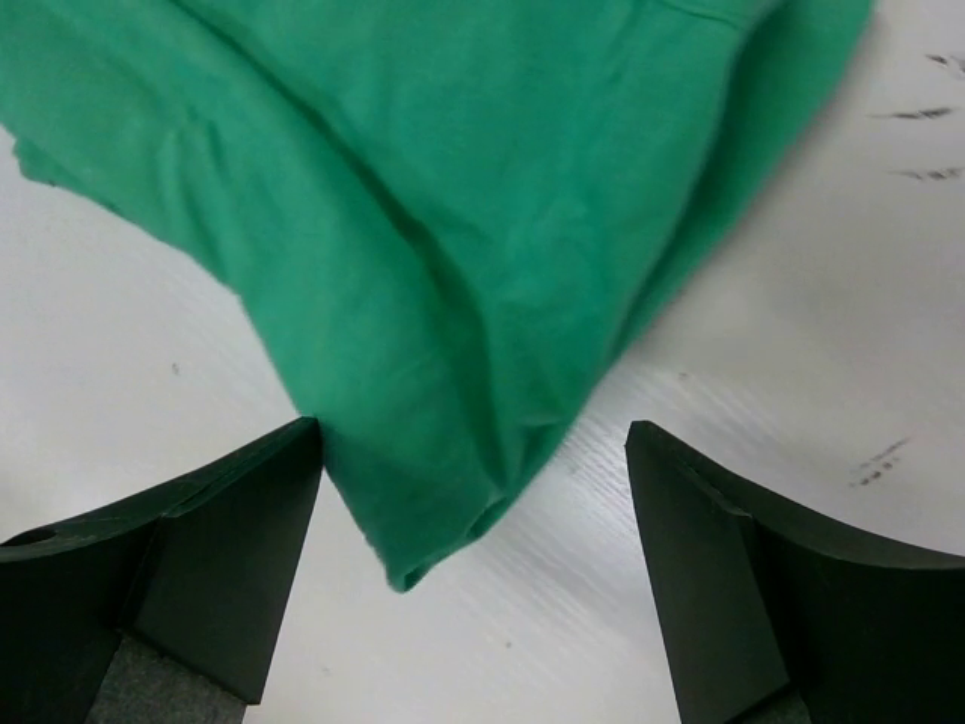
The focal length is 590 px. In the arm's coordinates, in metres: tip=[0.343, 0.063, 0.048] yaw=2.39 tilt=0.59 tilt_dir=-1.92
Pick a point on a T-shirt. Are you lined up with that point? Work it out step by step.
T-shirt: at (450, 199)
Where the gripper would land: (472, 433)
Gap right in the image ≈ -0.014 m
Gap up in the image ≈ 0.055 m
Image right, in the arm's axes = (cos(yaw), sin(yaw)) = (cos(2.39), sin(2.39)) = (-0.731, 0.683)
Image up, in the arm's axes = (-sin(yaw), cos(yaw)) = (-0.683, -0.731)
Move = gap right × image right + gap up × image up = -0.014 × (-0.731, 0.683) + 0.055 × (-0.683, -0.731) = (-0.027, -0.050) m
Target = tip + move = (0.343, 0.063) + (-0.027, -0.050) = (0.316, 0.013) m
Length of the move = √((-0.027)² + (-0.050)²) = 0.057 m
Lined up (within 0.02 m)? 0.057 ≥ 0.02, so no
